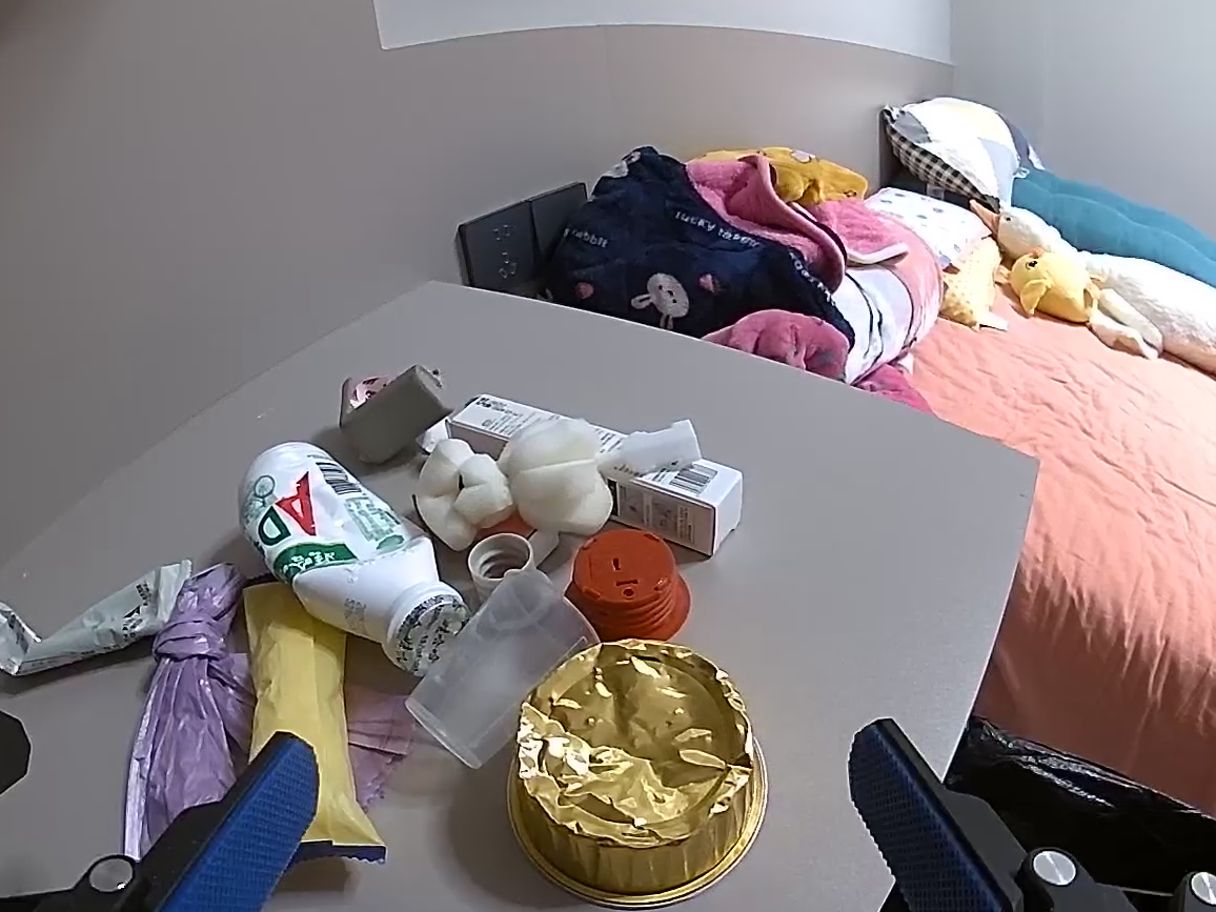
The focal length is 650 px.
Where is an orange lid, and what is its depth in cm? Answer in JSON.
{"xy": [633, 586], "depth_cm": 21.3}
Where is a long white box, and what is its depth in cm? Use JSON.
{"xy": [680, 510], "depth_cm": 25.4}
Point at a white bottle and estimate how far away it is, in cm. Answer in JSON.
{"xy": [339, 539], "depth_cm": 24.8}
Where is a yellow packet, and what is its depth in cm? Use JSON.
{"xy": [302, 696], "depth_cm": 19.7}
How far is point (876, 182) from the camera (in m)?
1.368
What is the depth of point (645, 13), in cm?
55.5
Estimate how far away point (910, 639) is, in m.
0.222
